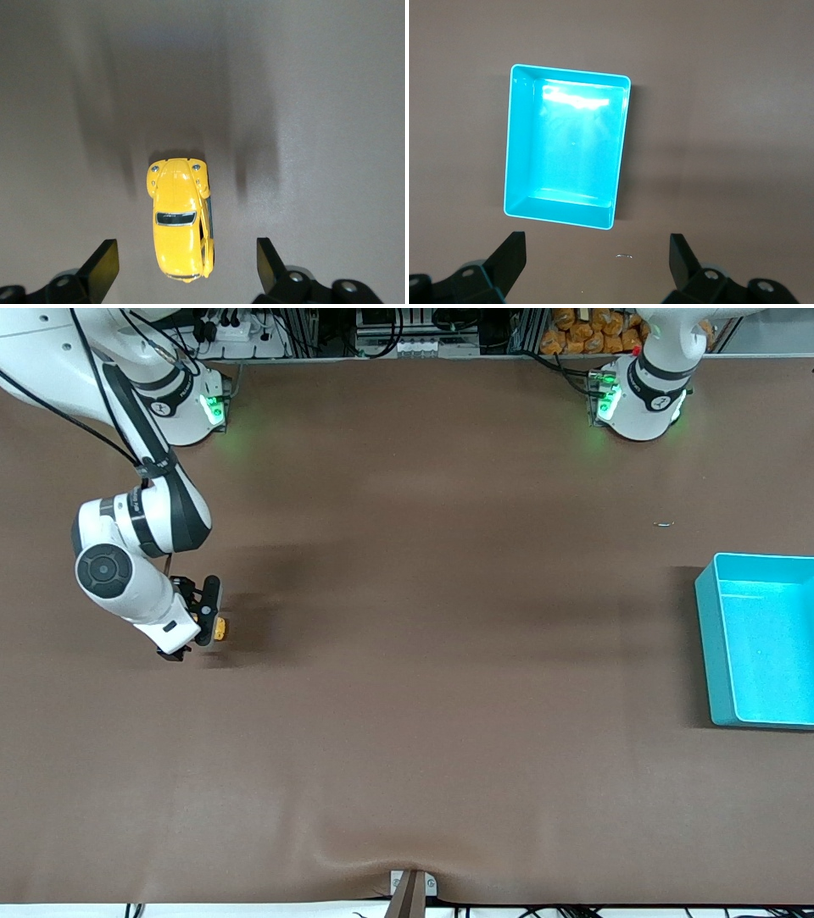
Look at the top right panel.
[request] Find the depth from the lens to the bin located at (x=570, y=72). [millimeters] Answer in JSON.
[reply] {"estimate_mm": 477}
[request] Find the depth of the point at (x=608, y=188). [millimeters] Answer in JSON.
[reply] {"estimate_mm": 615}
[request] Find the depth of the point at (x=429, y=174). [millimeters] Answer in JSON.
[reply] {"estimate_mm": 636}
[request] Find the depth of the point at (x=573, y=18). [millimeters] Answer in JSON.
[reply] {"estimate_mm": 561}
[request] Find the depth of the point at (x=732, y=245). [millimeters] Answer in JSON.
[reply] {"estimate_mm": 622}
